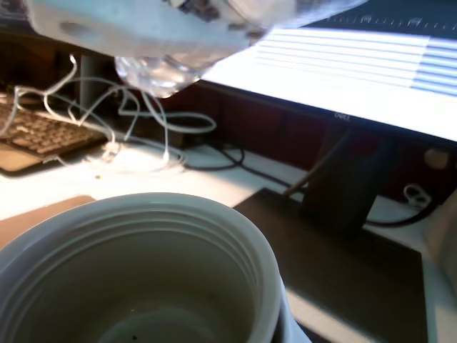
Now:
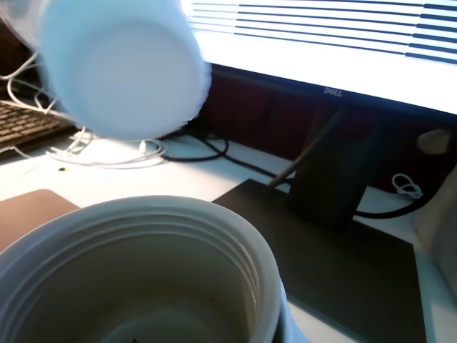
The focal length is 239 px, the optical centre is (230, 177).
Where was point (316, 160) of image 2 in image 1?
[328, 173]
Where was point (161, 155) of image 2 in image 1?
[183, 164]
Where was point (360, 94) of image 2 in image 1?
[366, 118]
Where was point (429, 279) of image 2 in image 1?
[434, 285]
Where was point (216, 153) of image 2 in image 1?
[232, 162]
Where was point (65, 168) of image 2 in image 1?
[100, 176]
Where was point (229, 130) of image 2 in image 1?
[245, 140]
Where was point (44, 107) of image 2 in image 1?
[77, 119]
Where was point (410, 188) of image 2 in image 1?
[422, 199]
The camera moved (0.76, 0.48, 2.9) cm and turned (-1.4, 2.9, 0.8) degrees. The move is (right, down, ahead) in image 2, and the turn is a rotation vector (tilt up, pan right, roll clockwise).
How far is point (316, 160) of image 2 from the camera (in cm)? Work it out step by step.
Match in image 1: (328, 173)
Lens distortion: small
Corrected for the turn = (328, 173) rotated by (1.4, -2.9, -0.8) degrees = (314, 166)
Parallax in y = 166 - 160 = 6 px, too small to triangulate
Depth ≈ 26.1 cm
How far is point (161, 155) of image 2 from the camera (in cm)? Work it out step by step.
Match in image 1: (183, 164)
Lens distortion: small
Corrected for the turn = (183, 164) rotated by (1.4, -2.9, -0.8) degrees = (170, 159)
Parallax in x = 170 - 161 = 9 px, too small to triangulate
Depth ≈ 41.0 cm
